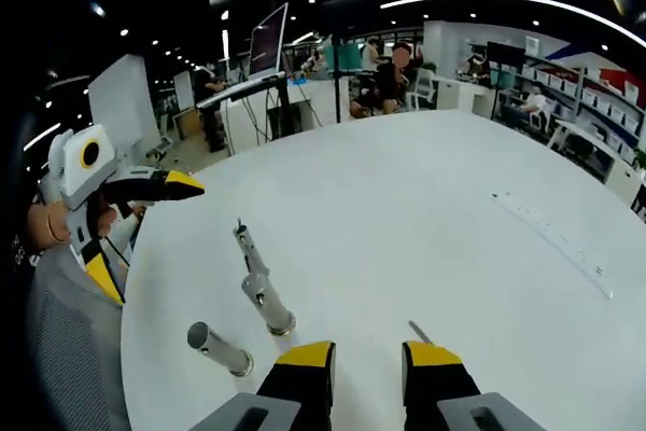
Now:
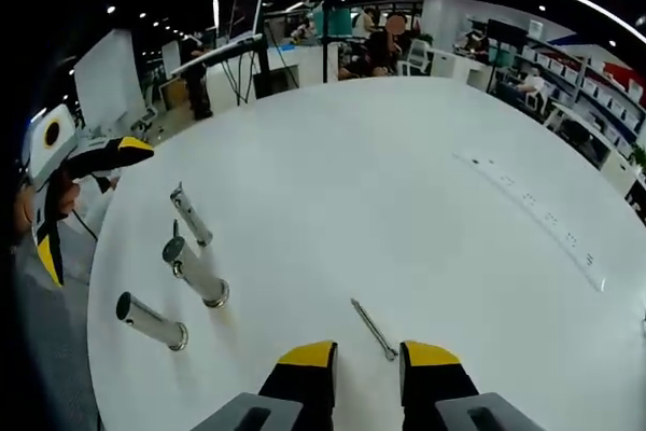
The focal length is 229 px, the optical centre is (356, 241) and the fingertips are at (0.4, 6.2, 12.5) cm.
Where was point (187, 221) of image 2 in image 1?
[249, 256]
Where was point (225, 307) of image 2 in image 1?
[290, 335]
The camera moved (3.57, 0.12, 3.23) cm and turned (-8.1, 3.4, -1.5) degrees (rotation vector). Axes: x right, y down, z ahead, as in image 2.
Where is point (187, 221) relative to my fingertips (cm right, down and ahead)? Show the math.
Match in image 1: (249, 256)
Lens distortion: too large to triangulate
Depth by eye ≈ 16.1 cm
Right of the camera ≈ -15.0 cm
Down from the camera ≈ -1.8 cm
From the fingertips = (right, down, depth) - fingertips = (-15.0, -1.8, 16.1) - (0.4, 6.2, 12.5) = (-15.4, -8.0, 3.6) cm
Between the fingers? no
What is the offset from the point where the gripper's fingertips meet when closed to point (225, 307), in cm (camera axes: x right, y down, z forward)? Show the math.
Match in image 1: (290, 335)
Lens distortion: too large to triangulate
Depth by eye ≈ 15.3 cm
Right of the camera ≈ -10.3 cm
Down from the camera ≈ 5.2 cm
From the fingertips = (right, down, depth) - fingertips = (-10.3, 5.2, 15.3) - (0.4, 6.2, 12.5) = (-10.7, -1.0, 2.8) cm
Between the fingers? no
